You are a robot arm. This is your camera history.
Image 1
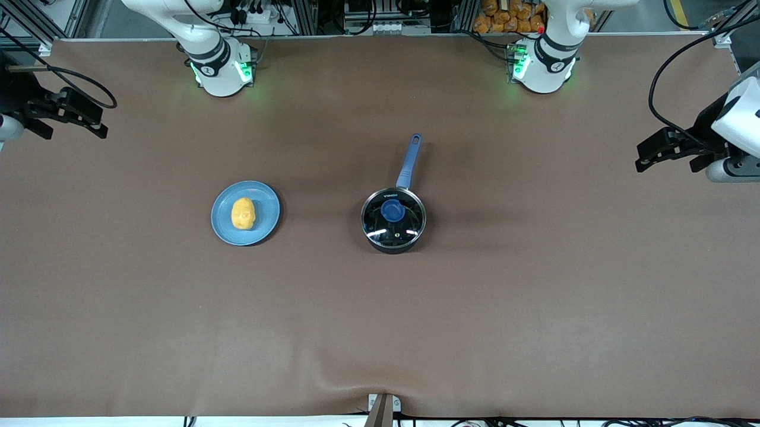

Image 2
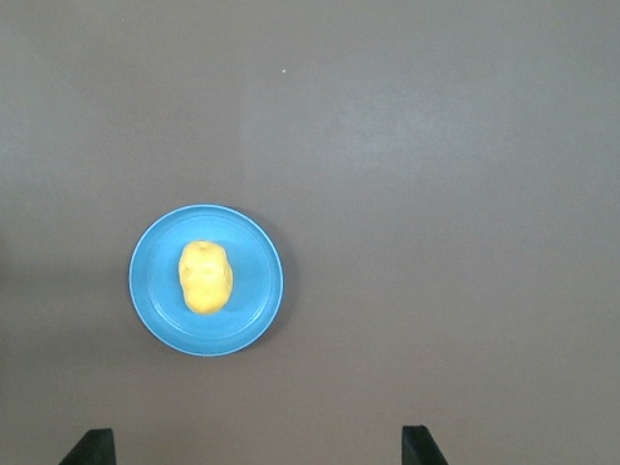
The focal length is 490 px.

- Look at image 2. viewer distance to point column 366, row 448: 66.0 centimeters
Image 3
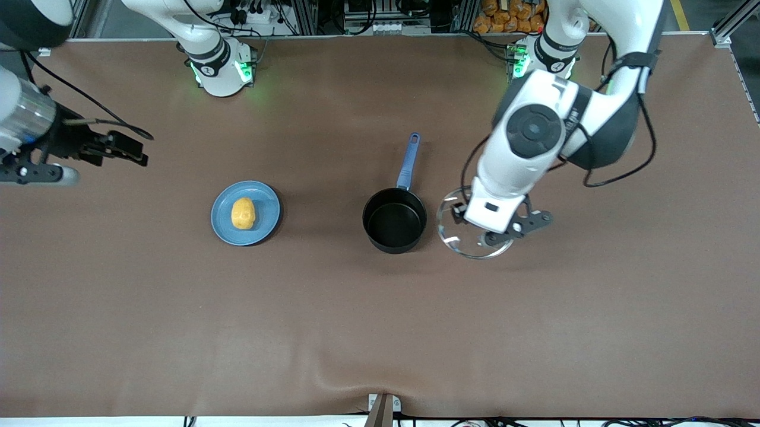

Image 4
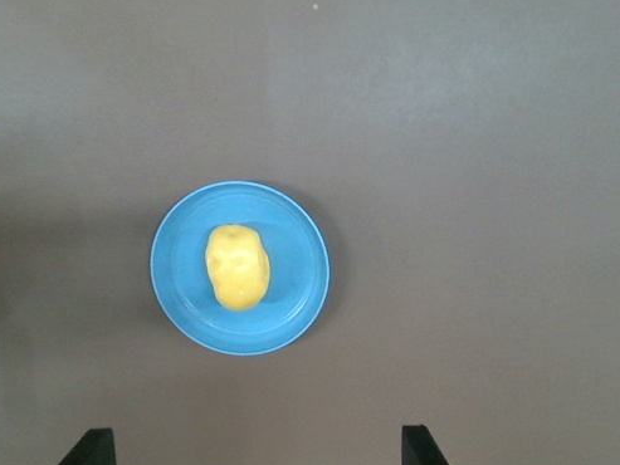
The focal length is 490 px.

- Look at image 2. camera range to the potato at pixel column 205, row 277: 57.4 centimeters
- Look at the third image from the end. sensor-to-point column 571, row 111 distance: 62.7 centimeters
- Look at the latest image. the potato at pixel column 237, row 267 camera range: 48.4 centimeters
